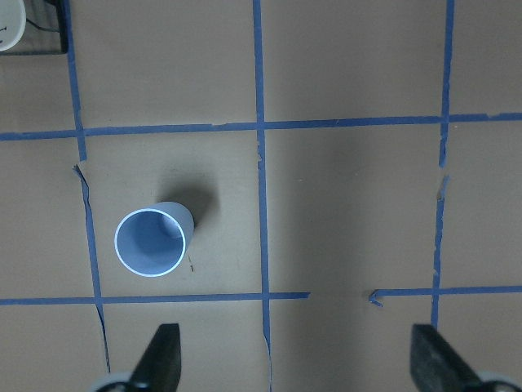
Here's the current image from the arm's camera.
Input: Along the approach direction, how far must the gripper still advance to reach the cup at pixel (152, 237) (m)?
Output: It's 0.344 m.
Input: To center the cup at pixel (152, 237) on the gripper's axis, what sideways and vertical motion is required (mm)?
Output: It's 163 mm left and 35 mm down.
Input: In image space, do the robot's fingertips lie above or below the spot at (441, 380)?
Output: The robot's fingertips appear above the spot at (441, 380) in the photo.
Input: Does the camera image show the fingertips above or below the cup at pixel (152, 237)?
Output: The fingertips appear below the cup at pixel (152, 237) in the camera image.
